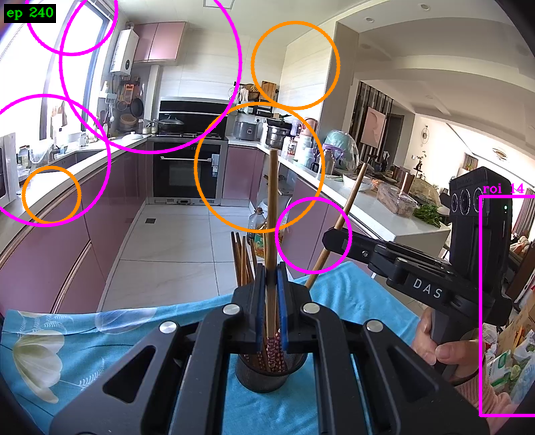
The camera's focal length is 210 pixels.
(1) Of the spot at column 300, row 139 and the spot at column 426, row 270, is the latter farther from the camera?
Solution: no
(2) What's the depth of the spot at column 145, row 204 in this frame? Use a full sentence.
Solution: From the look of it, the spot at column 145, row 204 is 2.10 metres from the camera.
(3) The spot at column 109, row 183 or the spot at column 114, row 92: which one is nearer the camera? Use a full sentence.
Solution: Comparing how far the spot at column 109, row 183 and the spot at column 114, row 92 are from the camera, the nearer is the spot at column 109, row 183.
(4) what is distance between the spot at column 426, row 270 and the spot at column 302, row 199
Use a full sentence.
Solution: Between the spot at column 426, row 270 and the spot at column 302, row 199, the distance is 1.21 metres.
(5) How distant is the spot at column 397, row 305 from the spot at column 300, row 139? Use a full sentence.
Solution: The Euclidean distance from the spot at column 300, row 139 to the spot at column 397, row 305 measures 1.60 metres.
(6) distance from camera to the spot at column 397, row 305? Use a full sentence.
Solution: The image puts the spot at column 397, row 305 at a depth of 0.42 metres.
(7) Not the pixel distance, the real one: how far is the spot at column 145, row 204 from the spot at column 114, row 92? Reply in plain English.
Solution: Straight-line distance, the spot at column 145, row 204 to the spot at column 114, row 92: 1.41 metres.
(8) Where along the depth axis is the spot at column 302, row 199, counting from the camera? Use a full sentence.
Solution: The spot at column 302, row 199 is at a depth of 1.29 metres.
